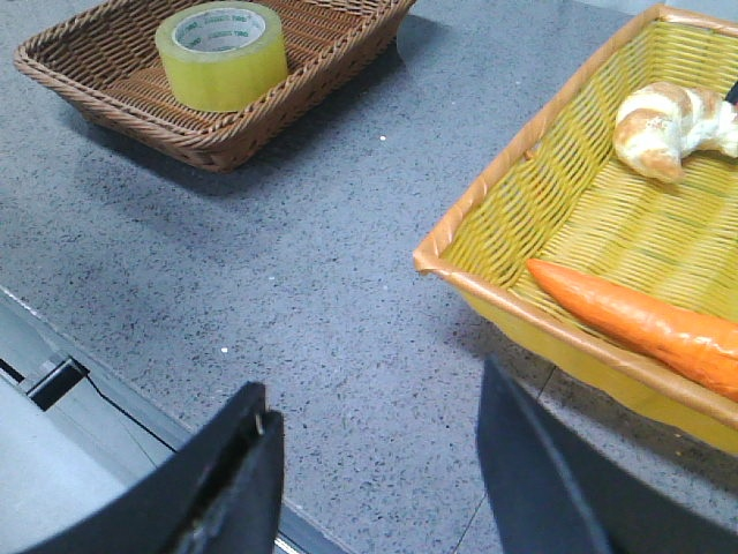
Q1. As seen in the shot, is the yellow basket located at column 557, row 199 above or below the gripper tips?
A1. In the shot, the yellow basket located at column 557, row 199 is above the gripper tips.

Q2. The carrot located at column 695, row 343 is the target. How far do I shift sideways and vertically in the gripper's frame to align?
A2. Go 167mm right and 72mm down.

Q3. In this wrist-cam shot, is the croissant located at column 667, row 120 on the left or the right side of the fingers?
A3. My answer: right.

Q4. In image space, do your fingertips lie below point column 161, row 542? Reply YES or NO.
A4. NO.

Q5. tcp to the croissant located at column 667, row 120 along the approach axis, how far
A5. 333mm forward.

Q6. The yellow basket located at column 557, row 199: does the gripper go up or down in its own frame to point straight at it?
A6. Go down.

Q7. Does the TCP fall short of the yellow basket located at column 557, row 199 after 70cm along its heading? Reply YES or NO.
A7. NO

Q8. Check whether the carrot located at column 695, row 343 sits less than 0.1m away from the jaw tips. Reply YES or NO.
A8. NO

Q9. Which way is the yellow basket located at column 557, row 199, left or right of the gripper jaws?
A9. Confirmed: right.

